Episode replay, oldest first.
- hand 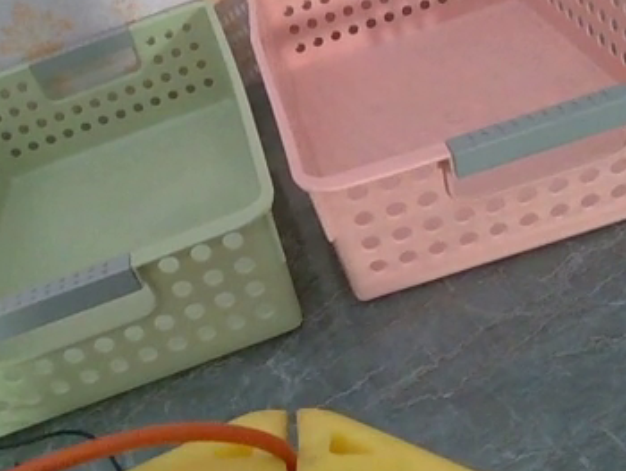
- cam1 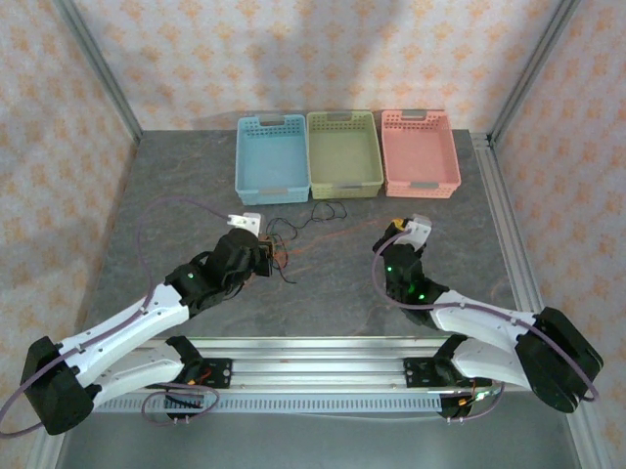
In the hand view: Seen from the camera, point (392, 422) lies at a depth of 298 mm.
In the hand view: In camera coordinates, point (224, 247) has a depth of 297 mm.
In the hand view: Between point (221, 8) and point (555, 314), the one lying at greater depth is point (221, 8).
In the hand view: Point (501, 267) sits 344 mm from the camera.
